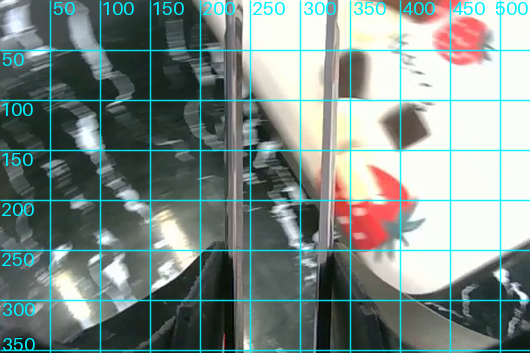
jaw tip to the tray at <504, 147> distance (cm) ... 23.3
